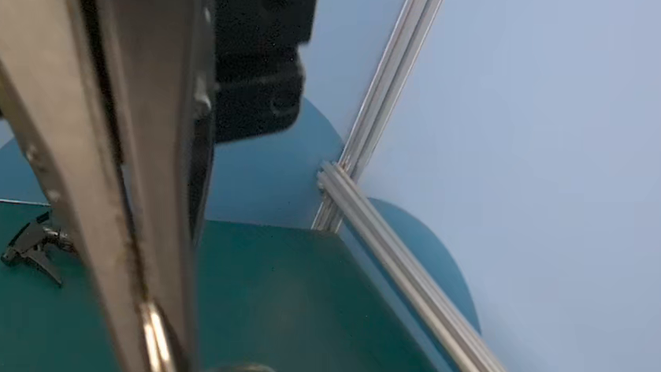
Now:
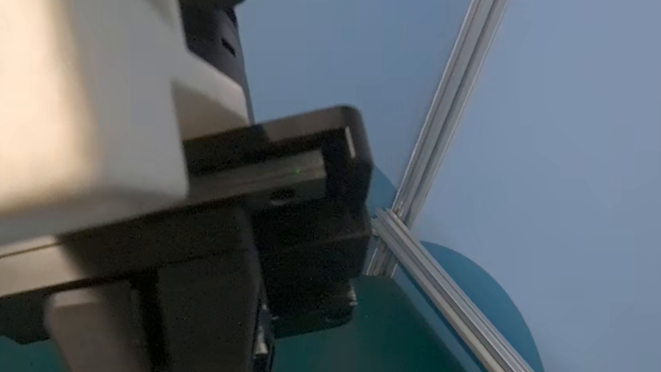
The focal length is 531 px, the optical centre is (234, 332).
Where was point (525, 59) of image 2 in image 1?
[476, 12]
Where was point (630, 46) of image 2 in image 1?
[578, 4]
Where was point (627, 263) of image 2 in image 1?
[562, 221]
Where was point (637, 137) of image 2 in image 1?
[579, 96]
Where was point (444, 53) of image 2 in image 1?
[397, 1]
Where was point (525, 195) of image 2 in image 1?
[469, 151]
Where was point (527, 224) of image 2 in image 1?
[470, 180]
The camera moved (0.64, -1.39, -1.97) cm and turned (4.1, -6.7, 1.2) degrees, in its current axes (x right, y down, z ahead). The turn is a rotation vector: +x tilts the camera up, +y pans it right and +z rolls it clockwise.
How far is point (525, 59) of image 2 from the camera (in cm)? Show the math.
In image 1: (476, 12)
Lens distortion: small, but non-square pixels can throw off triangulation
Depth ~ 69.0 cm
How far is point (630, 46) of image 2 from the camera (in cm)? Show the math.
In image 1: (578, 4)
Lens distortion: small, but non-square pixels can throw off triangulation
Depth ~ 56.5 cm
